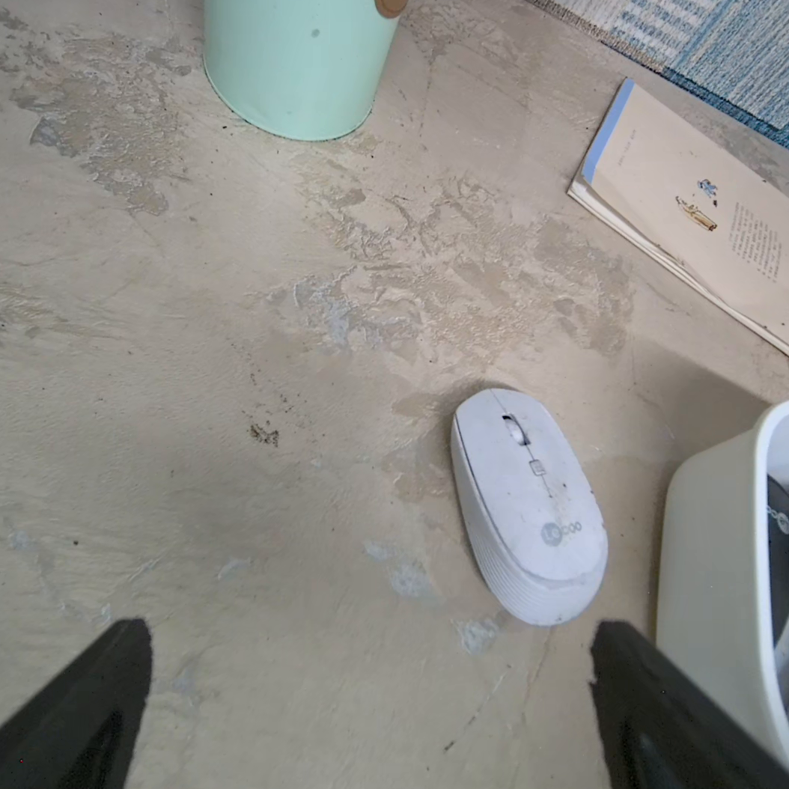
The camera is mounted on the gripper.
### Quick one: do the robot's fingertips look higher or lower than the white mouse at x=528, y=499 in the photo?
lower

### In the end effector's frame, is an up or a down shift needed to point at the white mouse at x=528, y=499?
down

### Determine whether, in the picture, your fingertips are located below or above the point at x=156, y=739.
above

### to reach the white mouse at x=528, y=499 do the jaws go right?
yes

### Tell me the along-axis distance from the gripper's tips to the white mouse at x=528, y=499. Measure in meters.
about 0.102 meters

